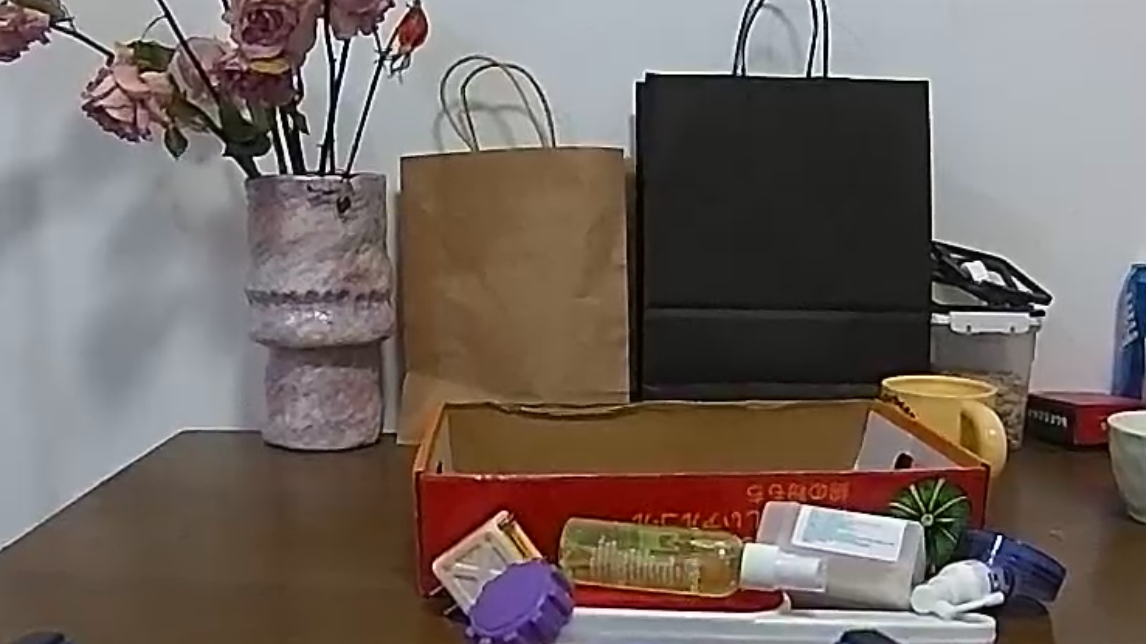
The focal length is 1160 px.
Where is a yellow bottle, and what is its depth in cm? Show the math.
Position in the image: (650, 559)
Edges: (560, 550), (823, 575)
Size in the image = sqrt((823 - 560)**2 + (575 - 550)**2) = 264 px
Real size ~ 12.6 cm
Depth = focal length * real size / size in the image = 1160 * 12.6 / 264 = 55.4 cm
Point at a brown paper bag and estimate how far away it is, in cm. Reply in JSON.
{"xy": [510, 276], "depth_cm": 101.9}
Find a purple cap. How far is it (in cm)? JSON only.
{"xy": [521, 613], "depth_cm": 52.8}
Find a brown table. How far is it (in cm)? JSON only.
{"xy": [231, 641], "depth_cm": 57.4}
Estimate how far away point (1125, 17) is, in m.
0.986
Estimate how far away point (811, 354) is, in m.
0.951
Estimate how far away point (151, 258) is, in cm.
111.7
